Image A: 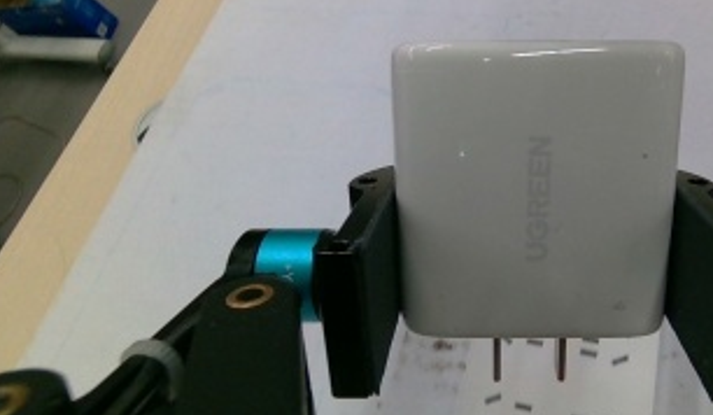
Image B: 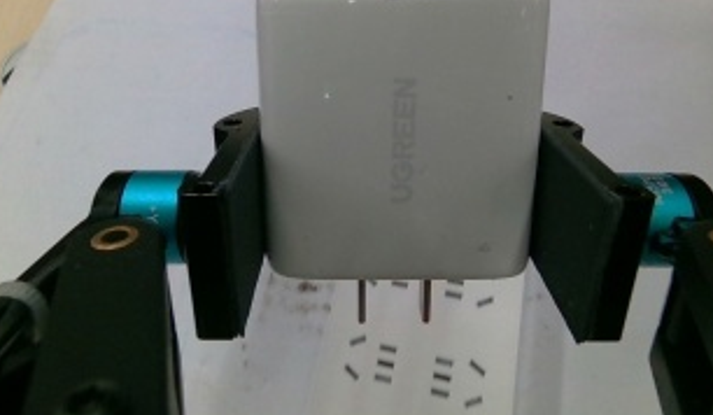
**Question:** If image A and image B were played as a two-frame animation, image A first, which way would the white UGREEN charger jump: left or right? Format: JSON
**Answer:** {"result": "left"}

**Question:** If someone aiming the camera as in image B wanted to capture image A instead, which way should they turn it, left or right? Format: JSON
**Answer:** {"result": "left"}

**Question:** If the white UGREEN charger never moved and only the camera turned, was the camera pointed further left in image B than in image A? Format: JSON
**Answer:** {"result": "no"}

